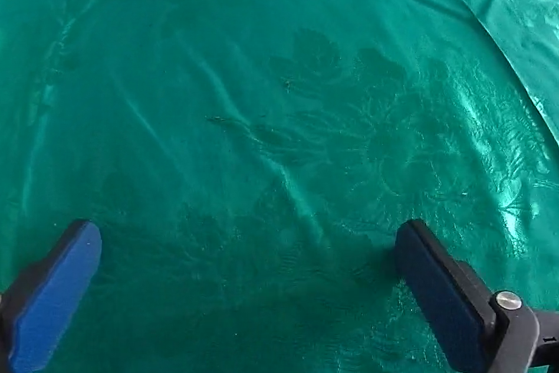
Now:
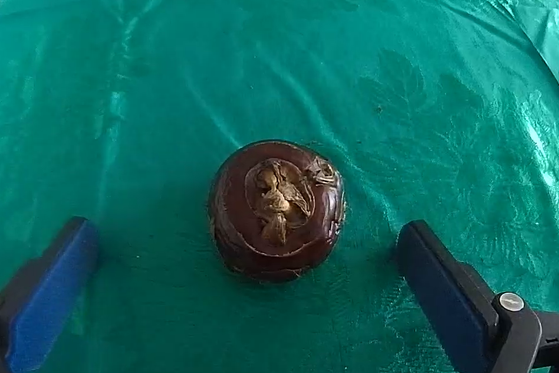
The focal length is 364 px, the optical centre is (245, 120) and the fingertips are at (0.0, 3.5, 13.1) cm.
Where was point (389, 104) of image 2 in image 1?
[299, 79]
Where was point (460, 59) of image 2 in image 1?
[385, 32]
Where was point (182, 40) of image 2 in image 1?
[111, 35]
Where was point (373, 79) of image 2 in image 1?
[286, 57]
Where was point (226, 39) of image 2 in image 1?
[150, 30]
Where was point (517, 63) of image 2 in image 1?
[454, 34]
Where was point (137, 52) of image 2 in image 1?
[71, 49]
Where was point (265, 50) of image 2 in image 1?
[183, 38]
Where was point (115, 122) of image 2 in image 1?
[46, 111]
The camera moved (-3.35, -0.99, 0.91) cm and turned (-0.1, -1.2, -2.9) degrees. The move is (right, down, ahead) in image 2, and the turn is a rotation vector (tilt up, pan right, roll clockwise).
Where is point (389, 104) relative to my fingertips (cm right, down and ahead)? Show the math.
Same point in image 1: (299, 79)
Lens distortion: too large to triangulate
Depth ≈ 14.6 cm
Right of the camera ≈ 6.1 cm
Down from the camera ≈ -0.7 cm
From the fingertips = (right, down, depth) - fingertips = (6.1, -0.7, 14.6) - (0.0, 3.5, 13.1) = (6.1, -4.2, 1.5) cm
Between the fingers? no
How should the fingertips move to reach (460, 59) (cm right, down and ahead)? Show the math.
Same point in image 1: (385, 32)
Lens distortion: too large to triangulate
Depth ≈ 16.4 cm
Right of the camera ≈ 11.2 cm
Down from the camera ≈ -3.2 cm
From the fingertips = (right, down, depth) - fingertips = (11.2, -3.2, 16.4) - (0.0, 3.5, 13.1) = (11.2, -6.7, 3.3) cm
Between the fingers? no
